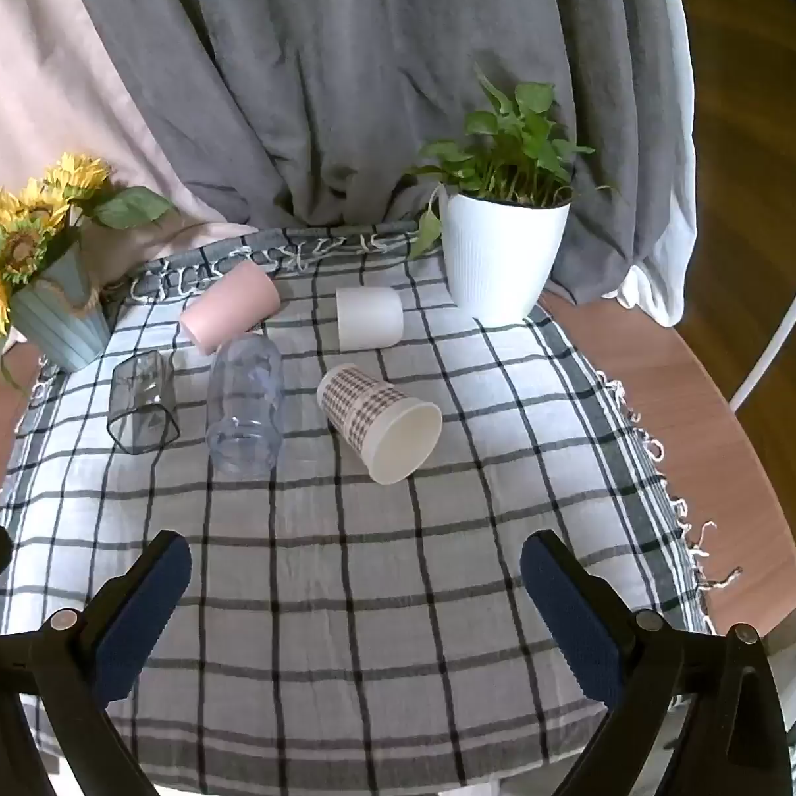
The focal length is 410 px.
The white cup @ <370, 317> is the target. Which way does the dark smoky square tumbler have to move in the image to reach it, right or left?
right

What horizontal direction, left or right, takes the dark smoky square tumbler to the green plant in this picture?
right

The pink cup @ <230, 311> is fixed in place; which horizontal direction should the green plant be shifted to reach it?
left

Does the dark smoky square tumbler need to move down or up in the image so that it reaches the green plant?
up

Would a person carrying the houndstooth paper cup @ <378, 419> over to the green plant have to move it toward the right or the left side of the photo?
right

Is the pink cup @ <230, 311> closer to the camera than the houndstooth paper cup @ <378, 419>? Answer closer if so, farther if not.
farther

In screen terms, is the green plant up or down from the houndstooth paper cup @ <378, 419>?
up

